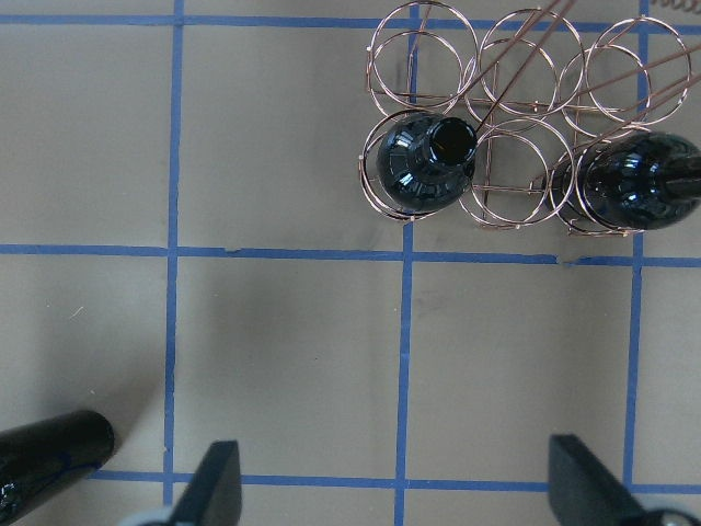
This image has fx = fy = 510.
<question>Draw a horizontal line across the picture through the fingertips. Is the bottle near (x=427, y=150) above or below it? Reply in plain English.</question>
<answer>In the picture, the bottle near (x=427, y=150) is above the fingertips.</answer>
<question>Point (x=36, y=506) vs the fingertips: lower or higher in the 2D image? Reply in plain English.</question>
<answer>Point (x=36, y=506) is lower in the 2D image.</answer>
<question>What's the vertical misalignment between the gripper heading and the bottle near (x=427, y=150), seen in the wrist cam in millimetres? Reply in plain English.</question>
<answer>The vertical component of the bottle near (x=427, y=150)'s offset from the gripper axis, in the wrist image, is 108 millimetres up.</answer>
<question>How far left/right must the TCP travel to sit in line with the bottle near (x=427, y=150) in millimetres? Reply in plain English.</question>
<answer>Measured sideways from the fingers, the position of the bottle near (x=427, y=150) is 28 millimetres right.</answer>
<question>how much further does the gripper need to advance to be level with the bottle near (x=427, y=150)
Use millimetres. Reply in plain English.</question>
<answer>Measured along the approach axis, the fingertips are short of the bottle near (x=427, y=150) by 123 millimetres.</answer>
